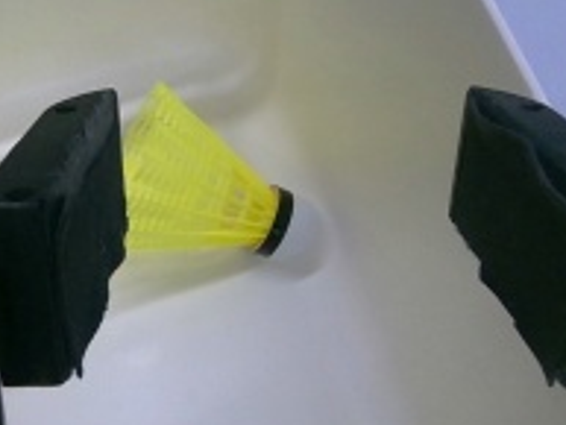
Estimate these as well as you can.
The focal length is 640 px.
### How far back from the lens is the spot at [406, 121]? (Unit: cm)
17.5 cm

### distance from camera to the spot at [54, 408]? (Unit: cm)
23.0 cm

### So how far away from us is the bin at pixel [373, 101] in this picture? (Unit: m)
0.189 m

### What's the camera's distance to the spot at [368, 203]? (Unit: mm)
220 mm

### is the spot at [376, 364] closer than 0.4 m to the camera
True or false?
true

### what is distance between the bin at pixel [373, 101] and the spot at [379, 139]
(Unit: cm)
1.2 cm

